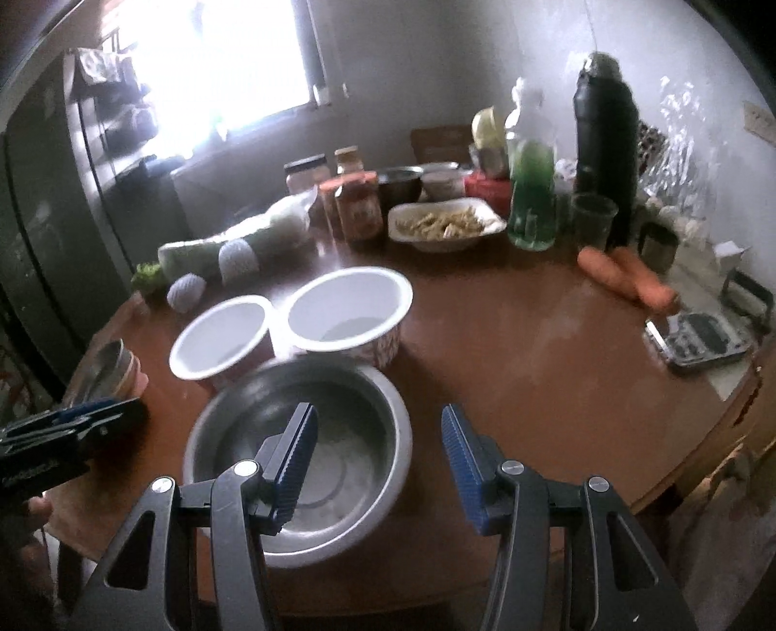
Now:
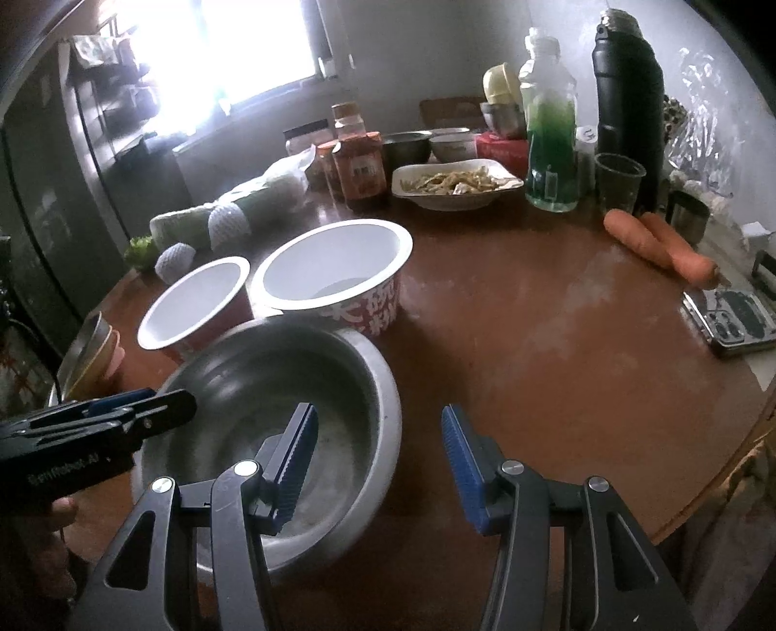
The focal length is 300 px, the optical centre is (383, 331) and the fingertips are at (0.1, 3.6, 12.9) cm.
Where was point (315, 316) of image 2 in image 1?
[336, 355]
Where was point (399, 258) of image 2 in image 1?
[403, 306]
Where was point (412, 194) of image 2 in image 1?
[406, 237]
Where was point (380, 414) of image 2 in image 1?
[396, 429]
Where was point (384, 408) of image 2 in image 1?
[398, 424]
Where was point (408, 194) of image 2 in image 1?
[403, 238]
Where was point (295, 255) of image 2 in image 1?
[312, 299]
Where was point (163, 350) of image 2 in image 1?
[198, 381]
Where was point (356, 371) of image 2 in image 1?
[372, 397]
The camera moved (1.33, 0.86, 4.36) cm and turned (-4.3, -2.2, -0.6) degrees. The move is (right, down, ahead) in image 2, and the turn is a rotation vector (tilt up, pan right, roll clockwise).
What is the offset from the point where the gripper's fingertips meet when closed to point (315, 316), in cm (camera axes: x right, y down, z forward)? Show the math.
In image 1: (336, 355)
Lens distortion: small
Corrected for the turn = (336, 355) rotated by (4.3, 2.2, 0.6) degrees = (348, 332)
Shift in x = 348 - 315 = 33 px
Pixels from centre = 348 - 383 = -35 px
Depth = (focal length * move right - pixels from centre * move ahead) / shift = (300 * 1.33 - (-35) * 4.36) / 33 = (399 - (-152.6)) / 33 = 551.6 / 33 = 16.7 cm
Right of the camera = (x - centre x) * depth / focal length = (315 - 383) * 16.7 / 300 = -3.8 cm
Down from the camera = (y - centre y) * depth / focal length = (316 - 331) * 16.7 / 300 = -0.8 cm
From the fingertips = (right, down, depth) - fingertips = (-3.8, -0.8, 16.7) - (0.1, 3.6, 12.9) = (-3.9, -4.4, 3.8) cm
Between the fingers? no
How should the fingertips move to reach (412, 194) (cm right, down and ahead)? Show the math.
In image 1: (406, 237)
Lens distortion: too large to triangulate
Depth by eye: about 30.8 cm
Right of the camera: about 3.2 cm
Down from the camera: about -15.3 cm
From the fingertips = (right, down, depth) - fingertips = (3.2, -15.3, 30.8) - (0.1, 3.6, 12.9) = (3.1, -18.9, 17.9) cm
Between the fingers? no
